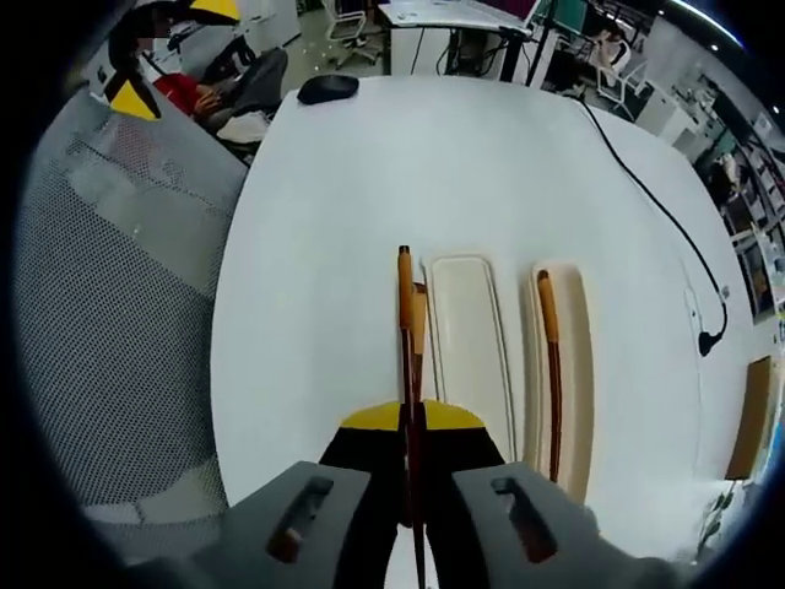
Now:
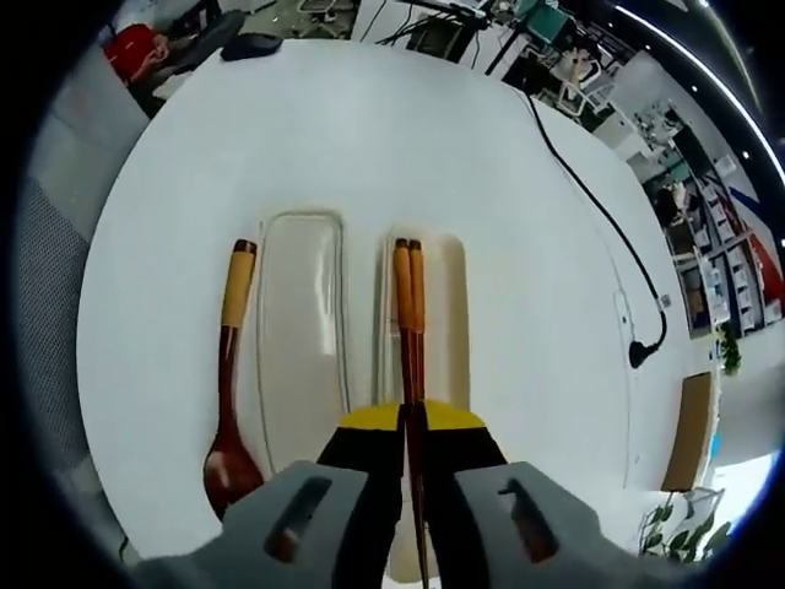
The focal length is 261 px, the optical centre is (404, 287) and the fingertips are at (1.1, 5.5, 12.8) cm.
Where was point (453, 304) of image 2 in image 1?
[577, 325]
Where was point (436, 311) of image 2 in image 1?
[564, 329]
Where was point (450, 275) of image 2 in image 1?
[574, 299]
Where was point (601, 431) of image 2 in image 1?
[677, 417]
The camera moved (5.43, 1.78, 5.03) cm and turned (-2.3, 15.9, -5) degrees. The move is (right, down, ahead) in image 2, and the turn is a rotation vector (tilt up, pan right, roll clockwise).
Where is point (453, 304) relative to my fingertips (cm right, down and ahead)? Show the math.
Match in image 1: (577, 325)
Lens distortion: too large to triangulate
Depth ≈ 15.9 cm
Right of the camera = (x - centre x) * depth / focal length = (453 - 404) * 15.9 / 261 = 3.0 cm
Down from the camera = (y - centre y) * depth / focal length = (304 - 287) * 15.9 / 261 = 1.0 cm
From the fingertips = (right, down, depth) - fingertips = (3.0, 1.0, 15.9) - (1.1, 5.5, 12.8) = (1.9, -4.5, 3.1) cm
Between the fingers? no
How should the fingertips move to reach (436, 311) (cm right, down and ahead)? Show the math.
Match in image 1: (564, 329)
Lens distortion: too large to triangulate
Depth ≈ 15.7 cm
Right of the camera = (x - centre x) * depth / focal length = (436 - 404) * 15.7 / 261 = 1.9 cm
Down from the camera = (y - centre y) * depth / focal length = (311 - 287) * 15.7 / 261 = 1.4 cm
From the fingertips = (right, down, depth) - fingertips = (1.9, 1.4, 15.7) - (1.1, 5.5, 12.8) = (0.8, -4.1, 2.9) cm
Between the fingers? no
